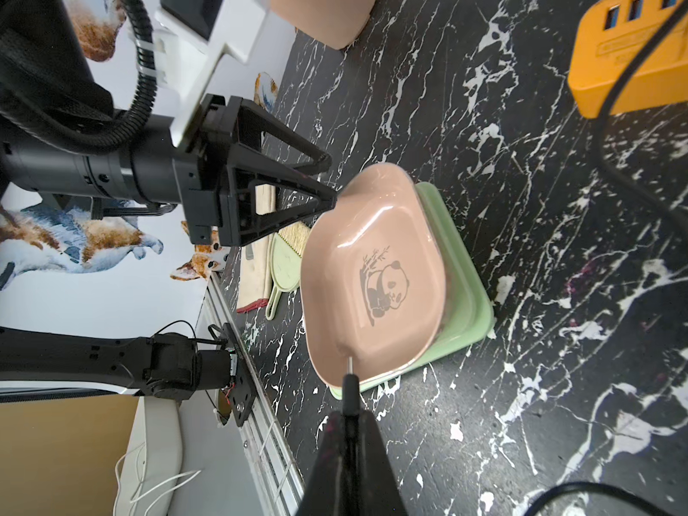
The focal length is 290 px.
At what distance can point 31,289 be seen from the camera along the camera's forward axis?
61.9cm

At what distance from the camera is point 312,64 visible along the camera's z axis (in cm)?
50.9

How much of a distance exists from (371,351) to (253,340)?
336mm

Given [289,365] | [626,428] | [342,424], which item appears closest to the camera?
[342,424]

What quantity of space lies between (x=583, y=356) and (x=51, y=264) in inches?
34.36

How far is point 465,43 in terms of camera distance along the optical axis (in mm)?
262

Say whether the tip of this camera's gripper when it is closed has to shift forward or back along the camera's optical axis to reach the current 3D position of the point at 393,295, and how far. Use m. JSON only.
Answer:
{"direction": "forward", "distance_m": 0.134}

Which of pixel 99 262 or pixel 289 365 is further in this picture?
pixel 99 262

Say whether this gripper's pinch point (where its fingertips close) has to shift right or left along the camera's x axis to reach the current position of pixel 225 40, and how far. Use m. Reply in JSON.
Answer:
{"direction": "left", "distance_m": 0.062}

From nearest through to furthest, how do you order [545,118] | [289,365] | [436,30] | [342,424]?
[342,424] < [545,118] < [436,30] < [289,365]

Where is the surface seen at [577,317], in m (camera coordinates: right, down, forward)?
(0.138, 0.033, 0.164)

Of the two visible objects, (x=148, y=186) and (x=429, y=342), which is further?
(x=148, y=186)

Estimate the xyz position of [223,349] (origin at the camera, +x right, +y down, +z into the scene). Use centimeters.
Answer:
(-23.5, 16.8, 57.6)

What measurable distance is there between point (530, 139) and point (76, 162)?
29.0 centimetres

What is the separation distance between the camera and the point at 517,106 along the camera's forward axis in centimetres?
21.4

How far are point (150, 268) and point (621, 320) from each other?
0.836 meters

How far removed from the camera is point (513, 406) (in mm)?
182

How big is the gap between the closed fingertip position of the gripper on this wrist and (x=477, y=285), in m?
0.135

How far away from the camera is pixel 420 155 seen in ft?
0.924

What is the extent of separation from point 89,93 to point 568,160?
0.947 feet

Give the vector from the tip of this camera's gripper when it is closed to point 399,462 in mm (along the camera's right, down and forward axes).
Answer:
(43, 109, 146)

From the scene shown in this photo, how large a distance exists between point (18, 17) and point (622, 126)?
0.309 m

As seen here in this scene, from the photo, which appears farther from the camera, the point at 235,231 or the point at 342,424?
the point at 235,231

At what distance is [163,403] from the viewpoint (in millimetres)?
774

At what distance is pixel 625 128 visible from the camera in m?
0.163

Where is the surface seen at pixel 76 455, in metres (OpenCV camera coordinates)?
(-0.809, 0.557, 0.899)

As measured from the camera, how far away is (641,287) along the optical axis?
146mm
